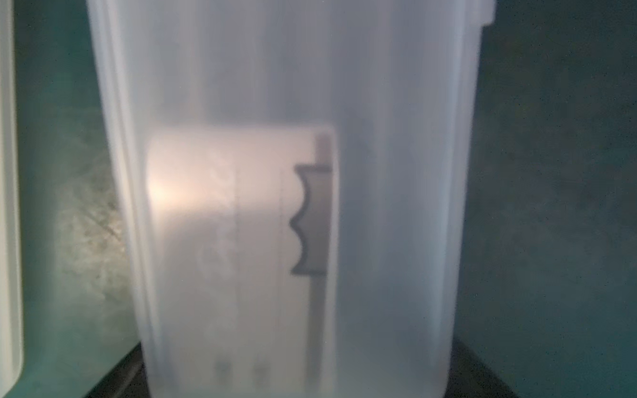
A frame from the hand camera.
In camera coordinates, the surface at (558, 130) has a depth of 0.09 metres.
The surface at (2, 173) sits 0.07 metres from the camera.
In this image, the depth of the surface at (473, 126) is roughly 0.09 metres.
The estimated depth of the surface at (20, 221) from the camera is 0.08 metres.
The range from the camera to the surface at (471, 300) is 0.10 metres.
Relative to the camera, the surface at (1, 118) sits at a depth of 0.07 metres.
